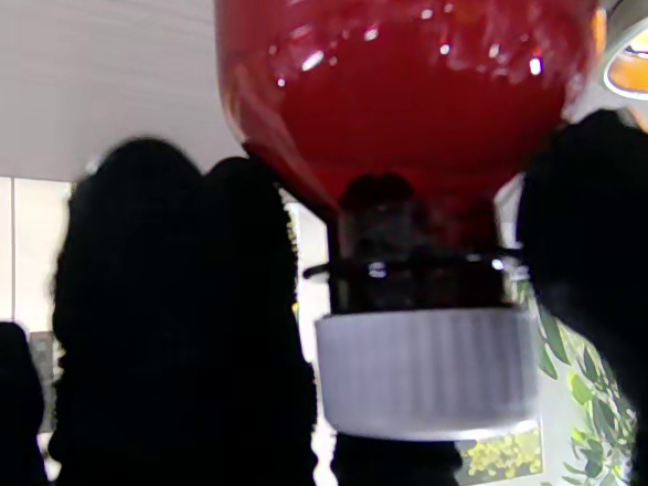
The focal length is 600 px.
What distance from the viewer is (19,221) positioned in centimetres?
41.5

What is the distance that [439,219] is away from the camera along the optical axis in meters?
0.086

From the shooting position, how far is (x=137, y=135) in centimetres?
35.5

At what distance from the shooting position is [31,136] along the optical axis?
1.099 ft

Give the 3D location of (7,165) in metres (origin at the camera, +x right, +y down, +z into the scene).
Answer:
(-0.213, -0.053, 0.378)

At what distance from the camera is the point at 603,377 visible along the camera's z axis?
0.831 metres

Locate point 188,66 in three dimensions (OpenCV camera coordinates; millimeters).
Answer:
(-63, -82, 276)

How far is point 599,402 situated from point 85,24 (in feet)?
2.577

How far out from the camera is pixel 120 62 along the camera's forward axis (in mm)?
263

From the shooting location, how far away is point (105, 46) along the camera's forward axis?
0.248 metres

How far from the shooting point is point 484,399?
80 millimetres

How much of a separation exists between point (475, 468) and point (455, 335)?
63.6 cm

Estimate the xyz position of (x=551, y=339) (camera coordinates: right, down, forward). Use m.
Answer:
(0.261, 0.115, 0.768)

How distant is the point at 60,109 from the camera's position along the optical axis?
1.001 ft
